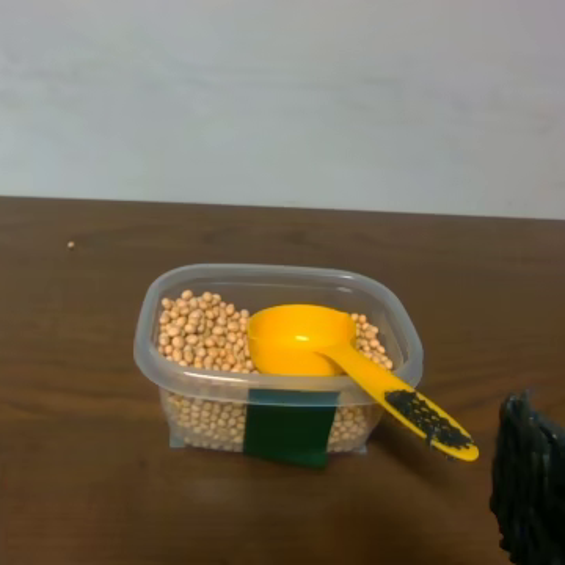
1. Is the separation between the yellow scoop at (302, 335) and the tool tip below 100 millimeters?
No
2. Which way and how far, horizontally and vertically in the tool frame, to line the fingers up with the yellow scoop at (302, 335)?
44 millimeters right / 90 millimeters down
